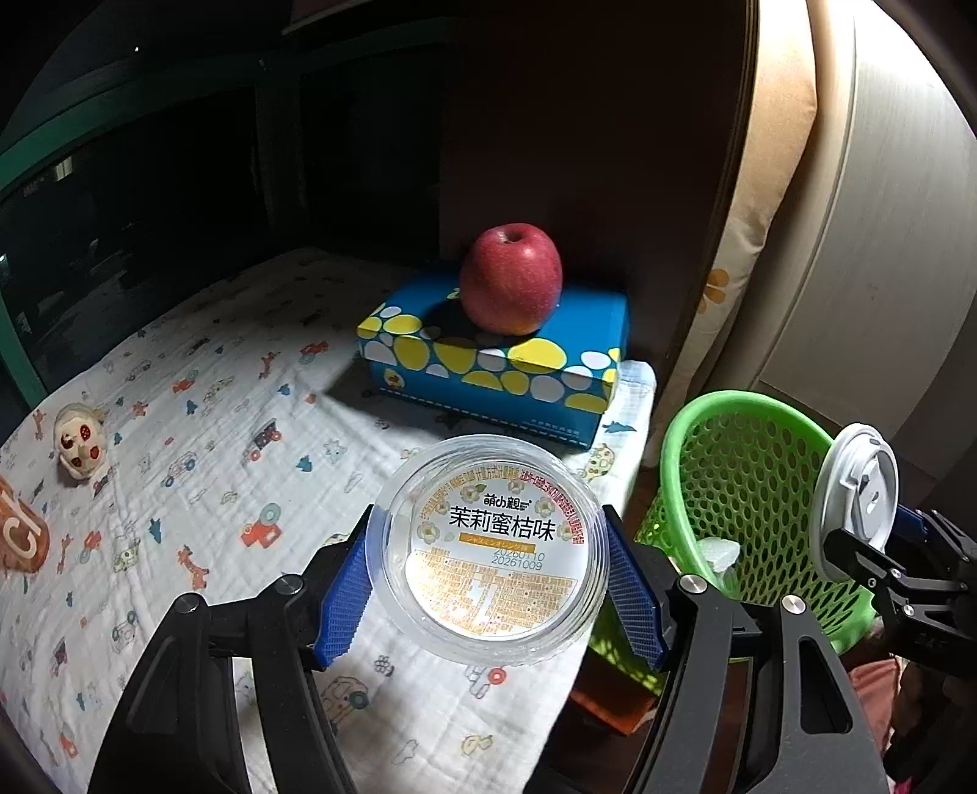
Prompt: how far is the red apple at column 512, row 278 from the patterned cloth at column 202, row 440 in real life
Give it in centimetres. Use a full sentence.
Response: The 3D distance between the patterned cloth at column 202, row 440 and the red apple at column 512, row 278 comes to 35.6 cm.

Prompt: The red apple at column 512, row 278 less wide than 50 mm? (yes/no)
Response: No.

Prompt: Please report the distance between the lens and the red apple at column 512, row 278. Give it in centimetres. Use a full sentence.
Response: The depth of the red apple at column 512, row 278 is 25.4 cm.

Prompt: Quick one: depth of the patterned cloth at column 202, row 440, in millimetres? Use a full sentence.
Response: The depth of the patterned cloth at column 202, row 440 is 322 mm.

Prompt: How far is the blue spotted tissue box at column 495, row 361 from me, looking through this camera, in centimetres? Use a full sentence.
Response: The z-distance from the camera to the blue spotted tissue box at column 495, row 361 is 28.5 cm.

